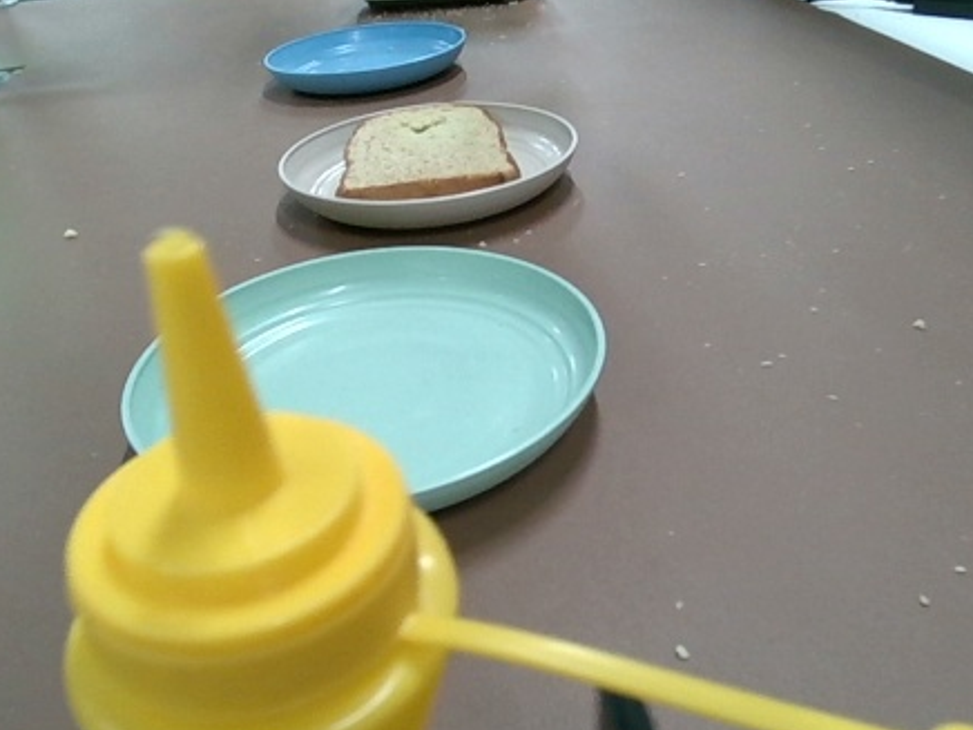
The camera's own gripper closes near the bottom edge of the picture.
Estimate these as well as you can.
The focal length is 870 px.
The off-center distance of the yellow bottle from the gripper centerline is eleven millimetres left.
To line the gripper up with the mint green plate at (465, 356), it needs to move seven millimetres right.
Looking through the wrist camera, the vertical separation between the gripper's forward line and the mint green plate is fifty-six millimetres up.
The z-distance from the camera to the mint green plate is three hundred eighty-eight millimetres.
